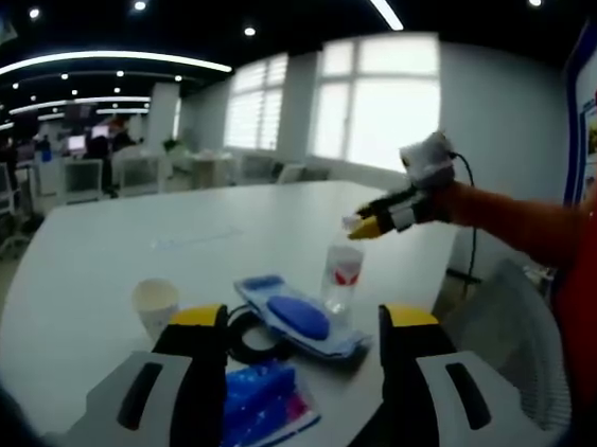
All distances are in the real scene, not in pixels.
Measured point to point, the spot at pixel 366,139 and the spot at pixel 260,179 are 1.41 meters apart.
As the crow flies, the spot at pixel 112,221 to the spot at pixel 386,153 is 2.55 meters.
From where the picture was taken, the spot at pixel 386,153 is about 2.35 meters away.
